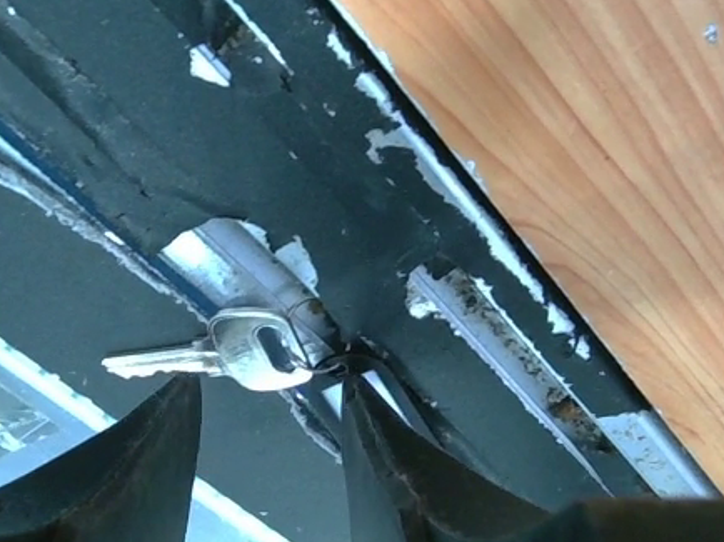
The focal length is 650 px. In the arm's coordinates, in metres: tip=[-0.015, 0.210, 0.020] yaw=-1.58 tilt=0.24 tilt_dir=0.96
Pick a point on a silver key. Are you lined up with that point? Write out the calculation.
Silver key: at (252, 347)
Where the gripper would land: (272, 378)
Gap right in the image ≈ -0.004 m
Gap up in the image ≈ 0.009 m
Image right, in the arm's axes = (cos(yaw), sin(yaw)) = (cos(-1.58), sin(-1.58)) = (-0.009, -1.000)
Image up, in the arm's axes = (-sin(yaw), cos(yaw)) = (1.000, -0.009)
Move = gap right × image right + gap up × image up = -0.004 × (-0.009, -1.000) + 0.009 × (1.000, -0.009) = (0.009, 0.004) m
New position = tip + move = (-0.015, 0.210) + (0.009, 0.004) = (-0.006, 0.214) m
Distance to move = √(0.009² + 0.004²) = 0.010 m
Lined up (within 0.02 m)? 0.010 < 0.02, so yes
